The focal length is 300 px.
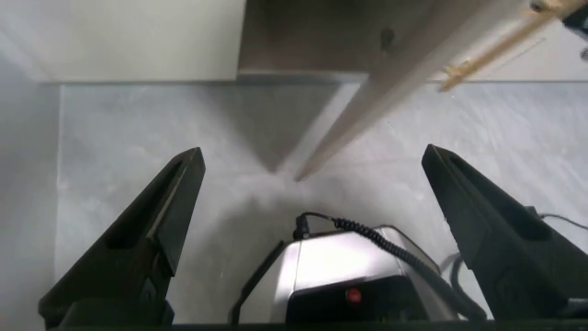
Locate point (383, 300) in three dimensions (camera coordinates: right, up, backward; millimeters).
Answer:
(174, -252, -579)

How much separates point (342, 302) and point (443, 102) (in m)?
0.828

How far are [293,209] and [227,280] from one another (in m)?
0.253

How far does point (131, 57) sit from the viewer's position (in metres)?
0.628

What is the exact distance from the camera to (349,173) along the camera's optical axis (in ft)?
2.983

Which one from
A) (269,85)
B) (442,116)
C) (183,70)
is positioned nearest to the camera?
(183,70)

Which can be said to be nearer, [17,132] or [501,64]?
[17,132]

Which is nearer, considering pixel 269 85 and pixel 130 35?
pixel 130 35

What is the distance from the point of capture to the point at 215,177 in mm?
811

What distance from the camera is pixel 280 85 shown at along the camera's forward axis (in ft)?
3.008

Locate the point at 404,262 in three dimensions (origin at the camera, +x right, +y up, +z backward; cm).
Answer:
(22.5, -18.8, -60.7)

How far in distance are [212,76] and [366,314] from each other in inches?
25.05

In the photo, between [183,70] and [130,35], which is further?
[183,70]

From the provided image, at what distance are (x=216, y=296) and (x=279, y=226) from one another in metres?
0.235

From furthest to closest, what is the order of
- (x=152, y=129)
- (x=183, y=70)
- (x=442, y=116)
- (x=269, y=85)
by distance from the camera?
(x=442, y=116), (x=269, y=85), (x=152, y=129), (x=183, y=70)

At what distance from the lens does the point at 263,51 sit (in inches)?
31.23

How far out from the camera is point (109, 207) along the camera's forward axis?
73.1 centimetres

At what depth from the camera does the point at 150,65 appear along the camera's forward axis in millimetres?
665

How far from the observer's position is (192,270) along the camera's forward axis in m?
0.742

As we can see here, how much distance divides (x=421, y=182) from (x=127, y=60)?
0.874m

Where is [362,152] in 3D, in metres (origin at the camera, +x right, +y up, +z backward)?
(0.214, 0.055, -0.938)

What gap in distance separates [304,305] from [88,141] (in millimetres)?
660

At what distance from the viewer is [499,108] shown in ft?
3.680
